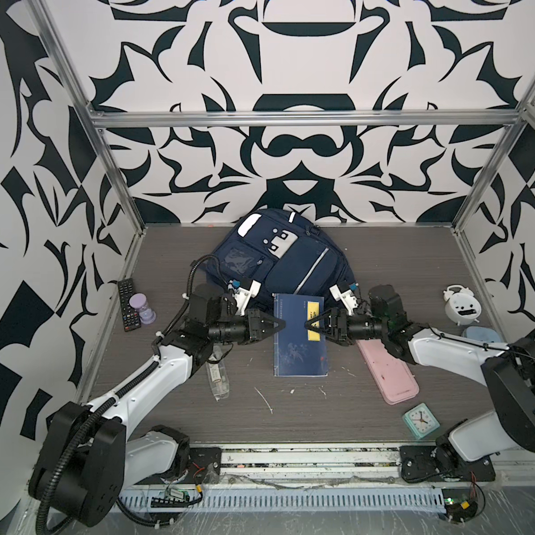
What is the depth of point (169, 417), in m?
0.84
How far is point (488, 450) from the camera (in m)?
0.57
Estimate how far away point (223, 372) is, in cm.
89.0
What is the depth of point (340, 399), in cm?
85.6
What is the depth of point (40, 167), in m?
0.79
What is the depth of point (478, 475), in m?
0.74
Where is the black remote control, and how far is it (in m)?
(130, 316), 0.984 m
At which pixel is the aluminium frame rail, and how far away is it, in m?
(507, 475), 0.741 m
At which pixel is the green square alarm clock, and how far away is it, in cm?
(422, 422), 79.8 cm
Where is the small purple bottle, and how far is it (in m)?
(138, 301), 0.923 m
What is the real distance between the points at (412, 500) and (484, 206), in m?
0.91
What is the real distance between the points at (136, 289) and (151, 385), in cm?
62.9
